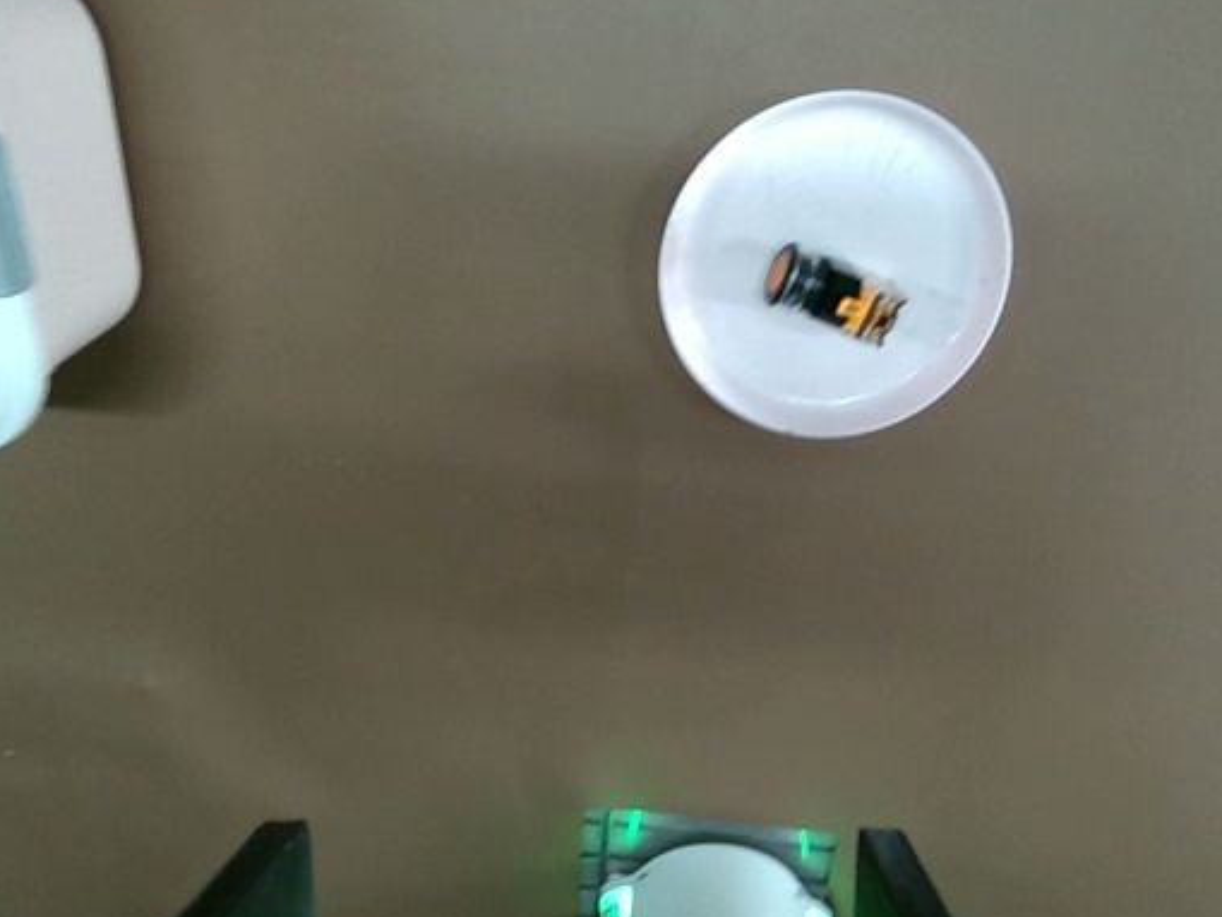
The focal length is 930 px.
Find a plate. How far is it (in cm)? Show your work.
Pixel: (853, 174)
Endpoints: (659, 264), (1009, 264)
Apparent size = 1009 - 659 = 350 px
Actual size ≈ 18.6 cm
Depth = focal length * actual size / apparent size = 930 * 18.6 / 350 = 49.4 cm
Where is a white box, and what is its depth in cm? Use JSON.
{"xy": [10, 267], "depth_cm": 38.9}
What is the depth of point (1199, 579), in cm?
58.7
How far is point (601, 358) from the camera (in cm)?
54.8
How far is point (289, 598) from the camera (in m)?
0.649
